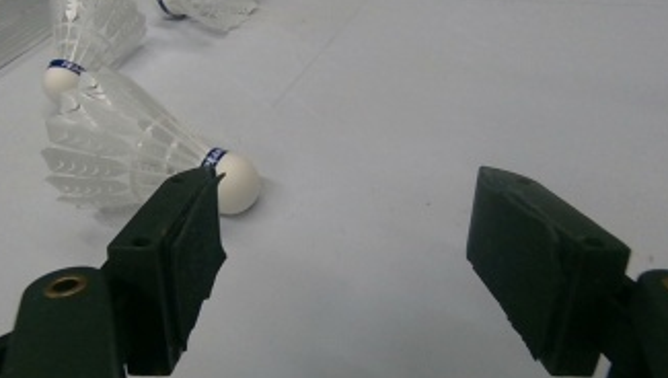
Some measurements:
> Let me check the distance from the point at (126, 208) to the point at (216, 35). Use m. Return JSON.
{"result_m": 0.16}
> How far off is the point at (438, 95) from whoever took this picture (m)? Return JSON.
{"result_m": 0.23}
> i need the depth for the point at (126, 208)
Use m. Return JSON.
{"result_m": 0.20}
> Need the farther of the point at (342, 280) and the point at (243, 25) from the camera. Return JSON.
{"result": "point at (243, 25)"}
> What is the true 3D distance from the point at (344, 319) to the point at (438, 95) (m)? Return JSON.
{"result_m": 0.13}
